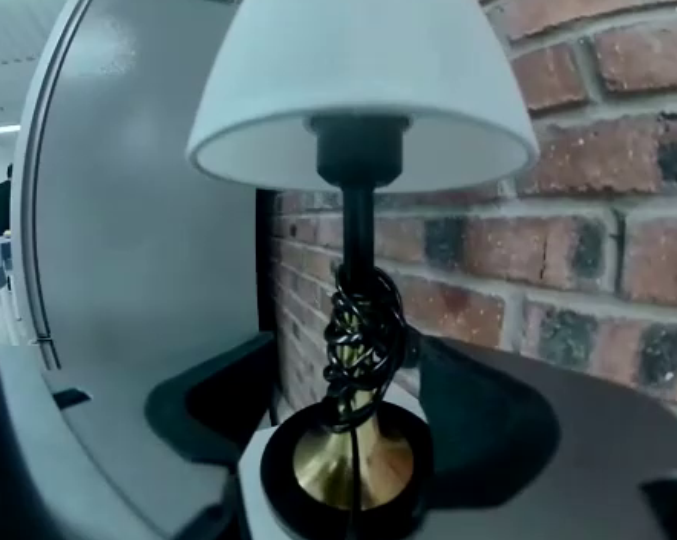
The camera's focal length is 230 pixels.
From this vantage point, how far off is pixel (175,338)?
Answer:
45.3 centimeters.
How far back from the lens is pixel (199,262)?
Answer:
45.3 centimeters.
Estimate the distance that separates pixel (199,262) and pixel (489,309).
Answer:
50.2 centimeters.
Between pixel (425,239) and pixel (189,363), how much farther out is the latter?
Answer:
27.6 centimeters.
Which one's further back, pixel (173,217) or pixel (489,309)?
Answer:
Pixel (173,217).
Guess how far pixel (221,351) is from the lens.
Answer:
51.5 centimeters.
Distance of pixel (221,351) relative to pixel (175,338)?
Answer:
10.8 centimeters.
